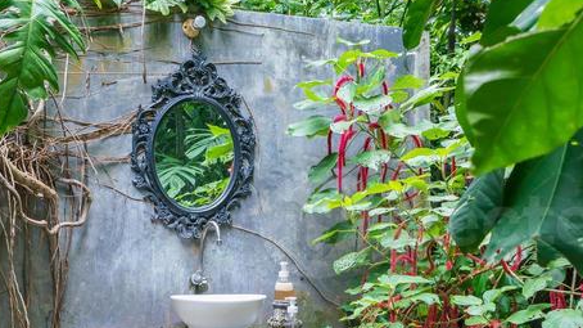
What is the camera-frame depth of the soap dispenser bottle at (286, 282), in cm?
357.2
